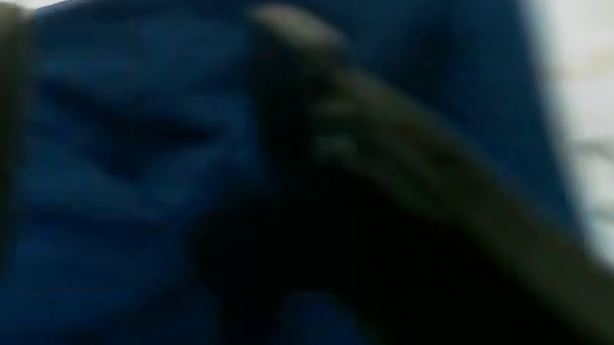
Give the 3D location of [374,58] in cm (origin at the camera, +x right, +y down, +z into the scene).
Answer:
(2.0, -3.6, 21.2)

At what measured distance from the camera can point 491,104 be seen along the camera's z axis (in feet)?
0.710

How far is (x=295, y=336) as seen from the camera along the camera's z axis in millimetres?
232

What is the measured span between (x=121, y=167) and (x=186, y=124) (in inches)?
1.22

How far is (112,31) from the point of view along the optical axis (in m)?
0.234

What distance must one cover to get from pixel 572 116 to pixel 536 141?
12 mm

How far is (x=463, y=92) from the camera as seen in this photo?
0.713 feet

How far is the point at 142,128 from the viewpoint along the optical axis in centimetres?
23.4

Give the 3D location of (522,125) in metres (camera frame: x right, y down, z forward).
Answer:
(0.061, -0.015, 0.216)

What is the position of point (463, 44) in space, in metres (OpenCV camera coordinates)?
(0.046, -0.040, 0.215)

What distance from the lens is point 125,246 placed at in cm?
23.0

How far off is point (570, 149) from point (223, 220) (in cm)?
10.6

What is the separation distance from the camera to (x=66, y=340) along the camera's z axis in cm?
23.9

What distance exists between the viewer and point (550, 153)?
0.215 metres

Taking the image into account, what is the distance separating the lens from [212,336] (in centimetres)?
23.4
